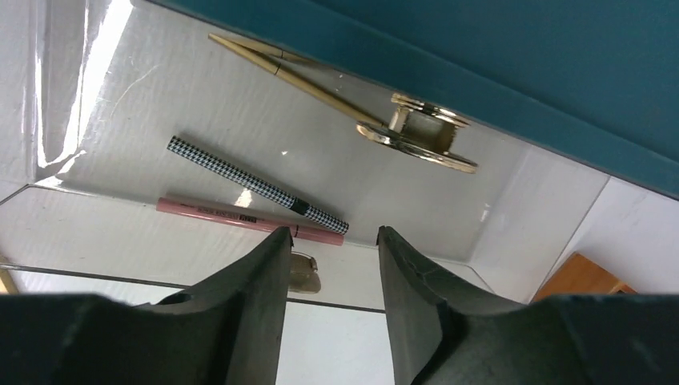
The houndstooth pencil at x=180, y=147 would linger in the frame longest under a pan in which direction, left or right? -> left
In a selfie-style mirrored version of this photo, is the houndstooth pencil at x=180, y=147 on the left side? -> no
